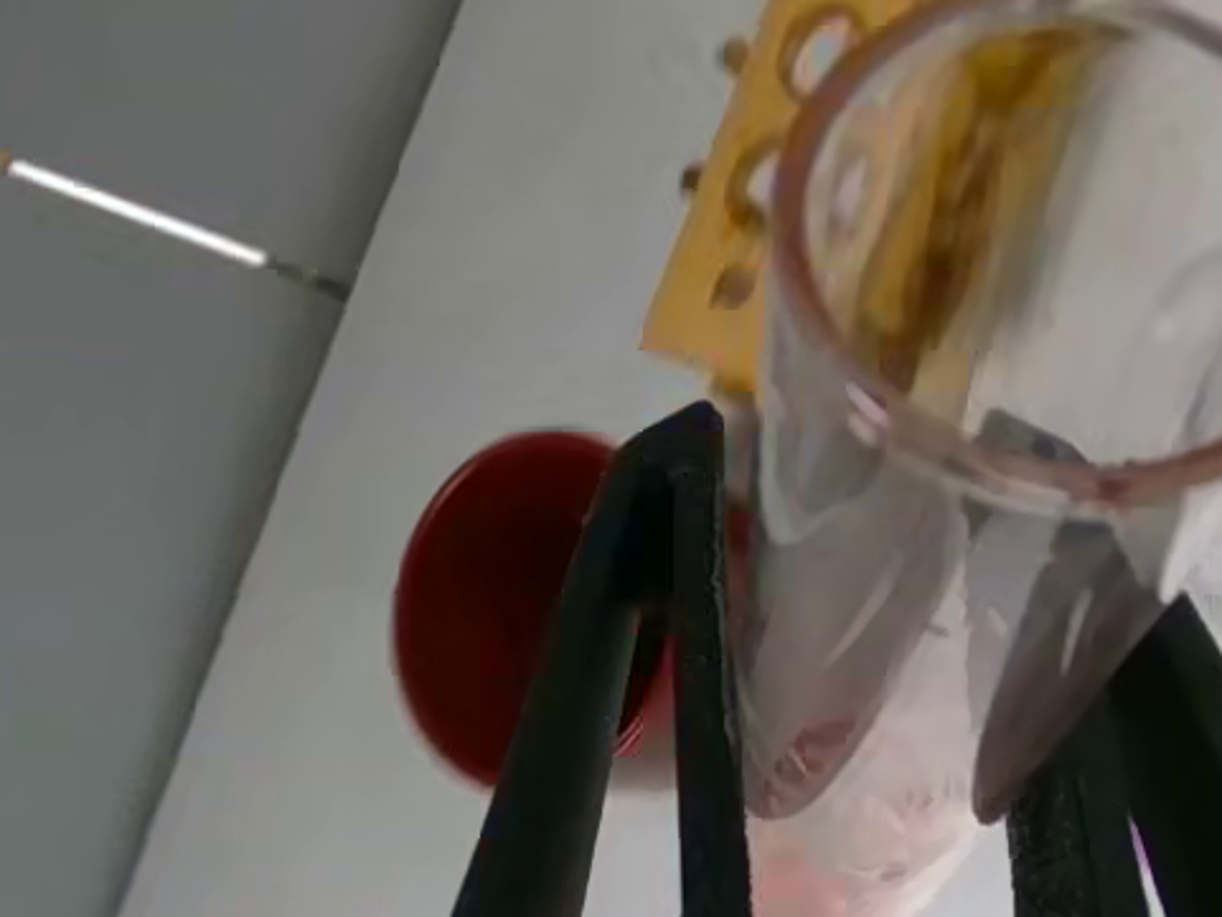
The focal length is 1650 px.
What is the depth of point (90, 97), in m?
0.454
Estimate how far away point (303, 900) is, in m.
0.516
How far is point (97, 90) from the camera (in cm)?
45.4
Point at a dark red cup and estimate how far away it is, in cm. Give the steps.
Pixel: (491, 542)
Opposite edges: (427, 737), (531, 432)
Span in pixels = sqrt((531 - 427)^2 + (737 - 432)^2) = 322 px
Real span ≈ 7.4 cm
Distance from the camera = focal length * real span / span in pixels = 1650 * 7.4 / 322 = 37.9 cm
